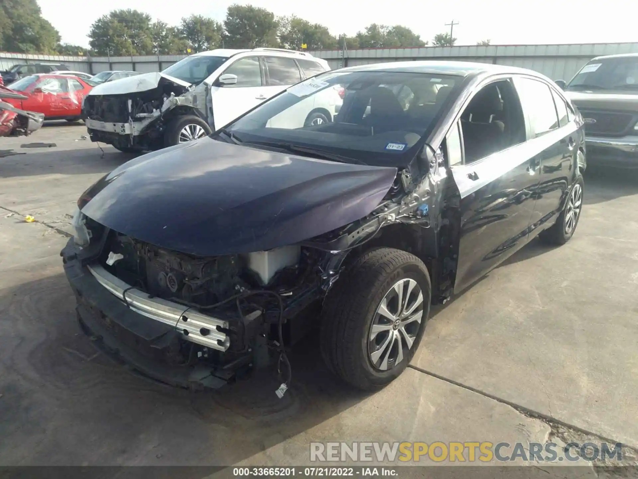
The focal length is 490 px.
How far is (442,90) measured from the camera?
10.8ft

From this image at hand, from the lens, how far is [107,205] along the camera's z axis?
8.66ft

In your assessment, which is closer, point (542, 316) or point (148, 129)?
point (542, 316)

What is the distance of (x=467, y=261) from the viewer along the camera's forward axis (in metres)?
3.21

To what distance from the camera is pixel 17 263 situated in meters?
4.42

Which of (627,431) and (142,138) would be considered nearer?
(627,431)

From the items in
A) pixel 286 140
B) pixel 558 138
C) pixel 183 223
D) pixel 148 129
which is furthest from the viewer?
pixel 148 129

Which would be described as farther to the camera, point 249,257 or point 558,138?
point 558,138

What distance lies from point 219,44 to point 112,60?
44.3 m

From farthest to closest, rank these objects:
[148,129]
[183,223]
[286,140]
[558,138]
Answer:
1. [148,129]
2. [558,138]
3. [286,140]
4. [183,223]

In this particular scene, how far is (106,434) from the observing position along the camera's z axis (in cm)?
242

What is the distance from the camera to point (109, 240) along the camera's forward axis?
2.88 metres

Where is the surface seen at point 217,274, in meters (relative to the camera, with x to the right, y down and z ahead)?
(-0.48, 0.17, 2.33)

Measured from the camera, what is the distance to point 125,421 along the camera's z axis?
2510mm

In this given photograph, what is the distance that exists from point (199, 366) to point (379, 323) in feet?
3.11

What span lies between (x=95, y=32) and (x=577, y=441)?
8127 centimetres

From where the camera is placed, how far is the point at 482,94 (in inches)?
137

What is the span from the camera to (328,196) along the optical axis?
95.9 inches

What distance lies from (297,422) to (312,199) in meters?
1.16

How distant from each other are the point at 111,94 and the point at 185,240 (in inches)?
280

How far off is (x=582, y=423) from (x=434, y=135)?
1778 mm

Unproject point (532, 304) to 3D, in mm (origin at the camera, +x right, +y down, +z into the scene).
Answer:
(1684, 510, 3852)

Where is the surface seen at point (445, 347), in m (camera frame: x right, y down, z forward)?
(0.84, 0.72, 3.24)
